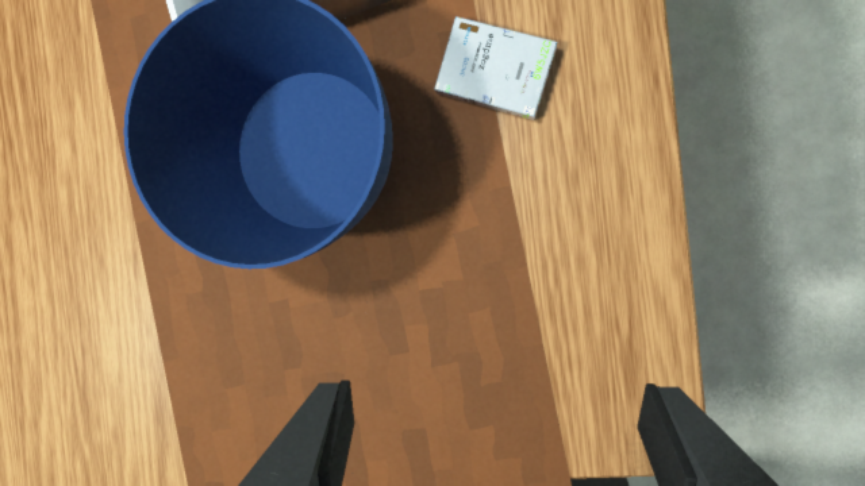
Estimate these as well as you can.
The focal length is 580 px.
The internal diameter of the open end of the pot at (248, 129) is 154 millimeters.
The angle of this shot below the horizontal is 80 degrees.
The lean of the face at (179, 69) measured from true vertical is 9 degrees.
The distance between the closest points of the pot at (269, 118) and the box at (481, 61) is 37 millimeters.
